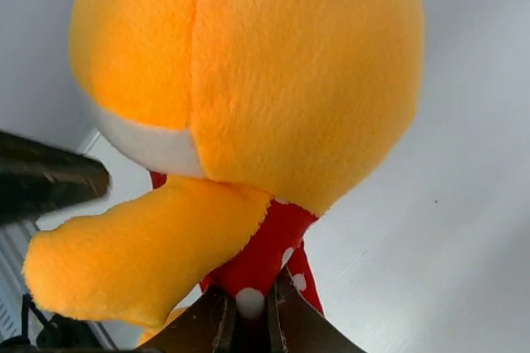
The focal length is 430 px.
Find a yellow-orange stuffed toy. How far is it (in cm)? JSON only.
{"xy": [250, 69], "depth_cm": 8.9}
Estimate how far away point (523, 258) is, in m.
0.342
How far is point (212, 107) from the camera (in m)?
0.090
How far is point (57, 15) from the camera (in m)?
0.503
